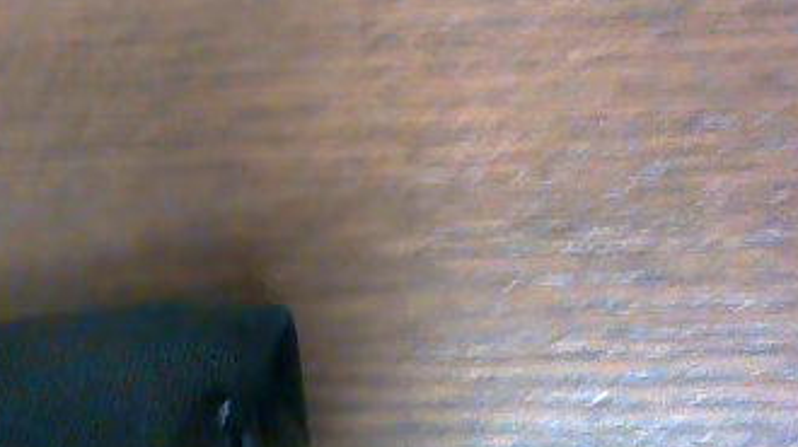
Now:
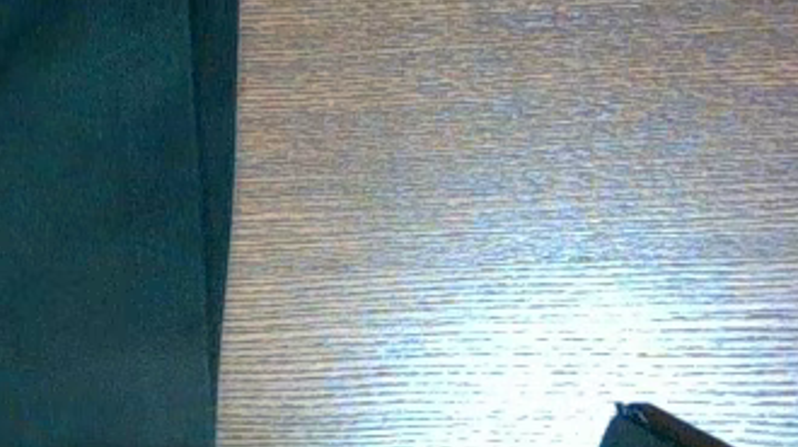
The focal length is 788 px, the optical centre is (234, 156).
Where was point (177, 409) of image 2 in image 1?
out of view
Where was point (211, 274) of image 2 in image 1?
out of view
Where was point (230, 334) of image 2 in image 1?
out of view
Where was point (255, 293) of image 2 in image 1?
out of view
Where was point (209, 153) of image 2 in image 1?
out of view
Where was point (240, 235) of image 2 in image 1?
out of view
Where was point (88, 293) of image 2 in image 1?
out of view
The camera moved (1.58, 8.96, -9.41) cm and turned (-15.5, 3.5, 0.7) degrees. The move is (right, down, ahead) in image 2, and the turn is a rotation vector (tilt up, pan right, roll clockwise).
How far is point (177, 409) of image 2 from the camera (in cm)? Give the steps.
In image 1: out of view, so can't triangulate
Depth ≈ 23.4 cm
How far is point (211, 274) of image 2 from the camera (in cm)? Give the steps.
In image 1: out of view, so can't triangulate
Depth ≈ 22.7 cm
